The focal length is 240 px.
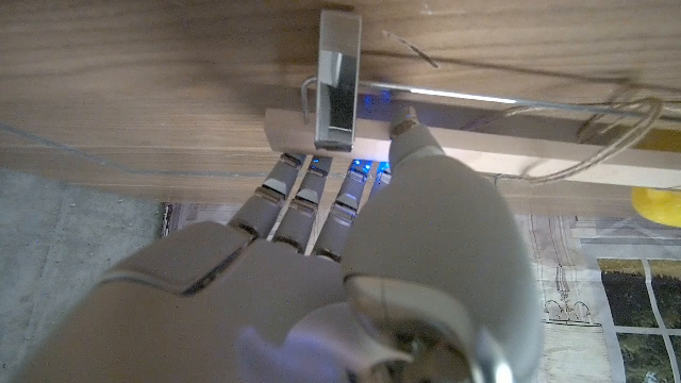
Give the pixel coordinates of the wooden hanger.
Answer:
[532, 144]

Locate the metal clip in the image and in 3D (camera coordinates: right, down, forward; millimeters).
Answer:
(339, 78), at (-2, -45, 95)

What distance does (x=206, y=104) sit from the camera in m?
0.170

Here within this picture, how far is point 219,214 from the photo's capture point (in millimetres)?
596

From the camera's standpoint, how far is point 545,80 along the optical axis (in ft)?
0.430

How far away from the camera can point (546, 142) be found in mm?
143

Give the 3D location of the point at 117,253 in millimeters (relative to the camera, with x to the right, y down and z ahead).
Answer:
(-528, 116, 549)

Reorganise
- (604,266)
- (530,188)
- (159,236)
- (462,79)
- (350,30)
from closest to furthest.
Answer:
1. (350,30)
2. (462,79)
3. (530,188)
4. (604,266)
5. (159,236)

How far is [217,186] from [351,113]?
0.382 metres

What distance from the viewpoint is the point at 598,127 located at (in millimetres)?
158

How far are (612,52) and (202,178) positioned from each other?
1.414 feet

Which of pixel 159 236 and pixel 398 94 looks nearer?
pixel 398 94

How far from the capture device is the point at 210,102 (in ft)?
0.549

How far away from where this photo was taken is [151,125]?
205mm

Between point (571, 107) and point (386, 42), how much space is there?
0.123m

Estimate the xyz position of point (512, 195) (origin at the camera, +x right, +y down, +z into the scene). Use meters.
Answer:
(0.266, -0.007, 0.375)

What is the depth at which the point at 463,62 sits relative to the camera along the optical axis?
121mm

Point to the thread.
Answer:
(621,142)

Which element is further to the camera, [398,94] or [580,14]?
[398,94]

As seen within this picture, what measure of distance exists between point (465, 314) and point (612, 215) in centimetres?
69.2
